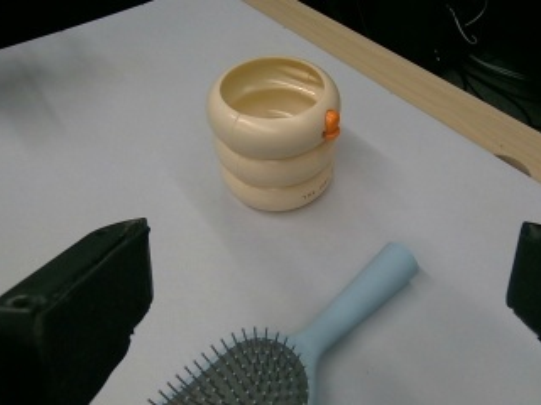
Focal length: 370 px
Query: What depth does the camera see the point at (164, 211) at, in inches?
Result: approximately 13.1 in
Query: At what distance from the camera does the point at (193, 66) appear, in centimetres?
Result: approximately 47.1 cm
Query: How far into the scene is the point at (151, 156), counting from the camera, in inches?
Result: approximately 14.9 in
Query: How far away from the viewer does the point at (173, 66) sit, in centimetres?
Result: approximately 47.5 cm
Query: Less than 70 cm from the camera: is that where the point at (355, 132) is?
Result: yes
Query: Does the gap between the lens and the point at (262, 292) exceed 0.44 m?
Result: no
